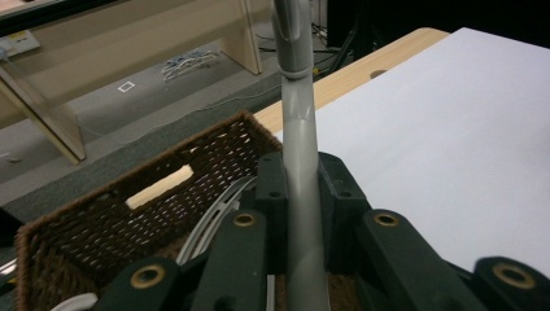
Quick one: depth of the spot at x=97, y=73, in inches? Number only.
52.3
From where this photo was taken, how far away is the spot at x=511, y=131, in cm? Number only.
41.1
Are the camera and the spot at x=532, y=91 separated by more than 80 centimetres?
No.
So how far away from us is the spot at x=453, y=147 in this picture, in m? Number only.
0.406
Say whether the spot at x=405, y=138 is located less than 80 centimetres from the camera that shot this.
Yes.
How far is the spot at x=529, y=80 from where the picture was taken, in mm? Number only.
481
